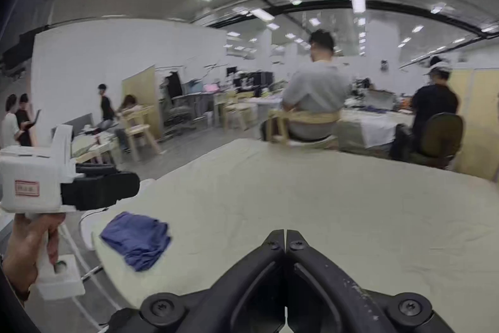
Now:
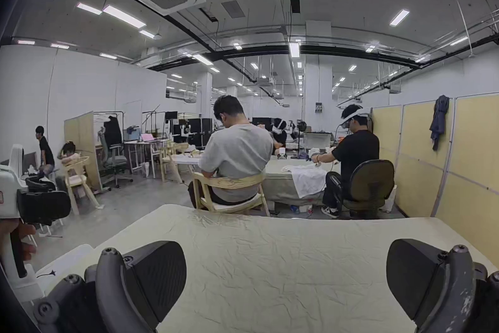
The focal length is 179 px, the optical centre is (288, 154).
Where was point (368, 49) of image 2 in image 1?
[434, 10]
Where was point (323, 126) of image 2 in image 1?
[387, 85]
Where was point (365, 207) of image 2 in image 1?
[433, 162]
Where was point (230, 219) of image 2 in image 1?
[308, 151]
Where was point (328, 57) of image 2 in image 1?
[393, 14]
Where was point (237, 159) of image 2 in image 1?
[320, 93]
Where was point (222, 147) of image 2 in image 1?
[307, 80]
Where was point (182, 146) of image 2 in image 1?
[246, 96]
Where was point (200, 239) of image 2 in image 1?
[281, 165]
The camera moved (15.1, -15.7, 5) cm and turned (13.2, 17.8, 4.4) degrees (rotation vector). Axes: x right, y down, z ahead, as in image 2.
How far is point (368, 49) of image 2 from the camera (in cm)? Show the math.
In image 1: (434, 10)
Lens distortion: too large to triangulate
Depth: about 567.3 cm
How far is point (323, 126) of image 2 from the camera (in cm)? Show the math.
In image 1: (387, 85)
Lens distortion: too large to triangulate
Depth: about 643.6 cm
